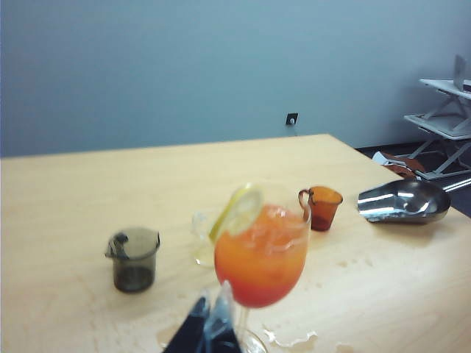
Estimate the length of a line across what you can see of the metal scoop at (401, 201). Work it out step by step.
True span ≈ 17.0 cm
Opposite edges: (358, 201), (450, 201)
Apparent span = 450 − 358 = 92 px
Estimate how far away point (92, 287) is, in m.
0.409
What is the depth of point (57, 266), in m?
0.429
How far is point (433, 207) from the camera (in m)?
0.652
